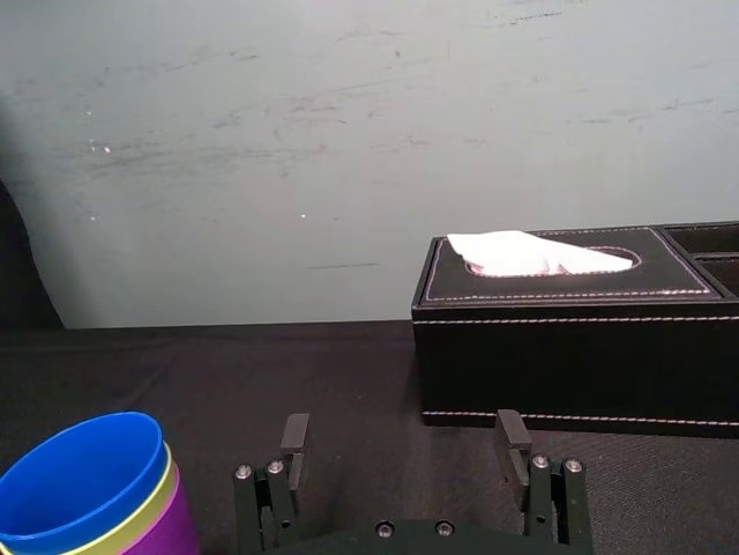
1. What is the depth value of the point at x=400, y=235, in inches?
27.4 in
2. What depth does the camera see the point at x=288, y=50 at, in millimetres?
613 mm
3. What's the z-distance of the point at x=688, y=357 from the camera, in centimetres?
25.6 cm
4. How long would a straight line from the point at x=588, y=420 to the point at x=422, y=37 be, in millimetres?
495 mm
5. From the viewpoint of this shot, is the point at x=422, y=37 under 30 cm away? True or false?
false
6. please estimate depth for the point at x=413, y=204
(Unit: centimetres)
67.0 cm
